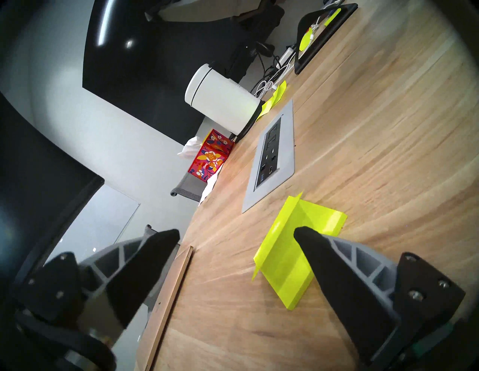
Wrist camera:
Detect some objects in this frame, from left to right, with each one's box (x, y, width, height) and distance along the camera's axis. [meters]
- whiteboard: [47, 185, 92, 78], 1.971 m
- black monitor: [82, 0, 166, 145], 0.986 m
- wooden strip: [135, 246, 58, 125], 0.316 m
- grey chair: [170, 173, 37, 29], 0.966 m
- white cylindrical container: [185, 64, 76, 71], 0.629 m
- red floral tissue box: [188, 129, 46, 53], 0.779 m
- grey power outlet panel: [242, 100, 53, 113], 0.287 m
- yellow folded paper: [252, 192, 95, 118], 0.148 m
- white cable: [254, 53, 41, 46], 0.848 m
- yellow folded paper: [257, 81, 30, 39], 0.526 m

